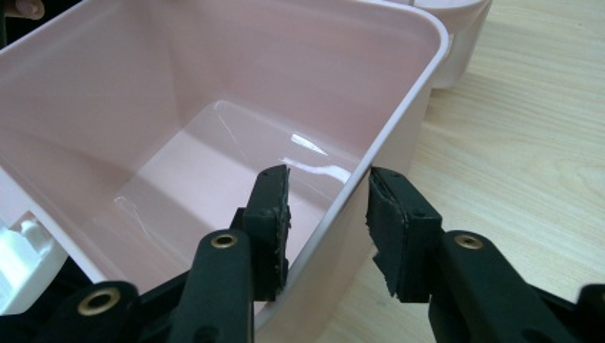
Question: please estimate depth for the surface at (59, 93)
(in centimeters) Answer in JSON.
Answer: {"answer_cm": 20.5}

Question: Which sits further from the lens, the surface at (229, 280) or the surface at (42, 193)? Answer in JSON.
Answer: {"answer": "surface at (42, 193)"}

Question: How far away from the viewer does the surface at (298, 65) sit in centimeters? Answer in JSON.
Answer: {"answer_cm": 22.2}

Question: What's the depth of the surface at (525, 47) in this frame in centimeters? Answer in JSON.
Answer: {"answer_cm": 28.7}

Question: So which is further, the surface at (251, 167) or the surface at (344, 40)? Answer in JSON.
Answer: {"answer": "surface at (251, 167)"}

